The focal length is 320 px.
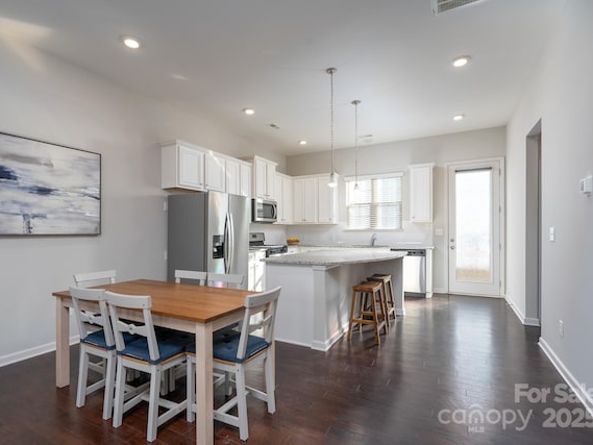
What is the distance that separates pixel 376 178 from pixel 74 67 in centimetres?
518

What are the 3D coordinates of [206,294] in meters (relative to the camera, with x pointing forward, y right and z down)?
(2.36, -0.66, 0.53)

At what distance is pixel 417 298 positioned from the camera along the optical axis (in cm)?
570

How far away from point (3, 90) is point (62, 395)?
2646 millimetres

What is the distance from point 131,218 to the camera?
12.8 ft

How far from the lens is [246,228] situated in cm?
490

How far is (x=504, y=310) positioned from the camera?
478 centimetres

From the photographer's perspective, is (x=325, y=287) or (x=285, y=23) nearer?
(x=285, y=23)

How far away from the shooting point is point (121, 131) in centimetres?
381

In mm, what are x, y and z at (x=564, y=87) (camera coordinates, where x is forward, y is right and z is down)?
(2676, 2174, -1101)

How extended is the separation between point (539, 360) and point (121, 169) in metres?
4.75

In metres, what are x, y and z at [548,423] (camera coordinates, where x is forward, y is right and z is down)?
(2.05, 1.57, 1.25)

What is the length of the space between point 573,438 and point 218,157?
461 centimetres

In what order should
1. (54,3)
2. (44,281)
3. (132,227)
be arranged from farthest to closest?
(132,227) > (44,281) > (54,3)

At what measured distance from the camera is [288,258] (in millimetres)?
3522

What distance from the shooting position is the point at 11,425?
1948mm

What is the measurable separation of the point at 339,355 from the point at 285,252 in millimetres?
3328

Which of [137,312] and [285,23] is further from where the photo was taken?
[285,23]

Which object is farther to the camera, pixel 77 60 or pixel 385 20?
pixel 77 60

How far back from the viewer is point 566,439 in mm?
1892

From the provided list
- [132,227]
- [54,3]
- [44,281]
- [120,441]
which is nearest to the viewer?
[120,441]

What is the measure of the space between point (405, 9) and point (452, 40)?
71cm

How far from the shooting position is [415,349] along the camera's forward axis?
3237 mm
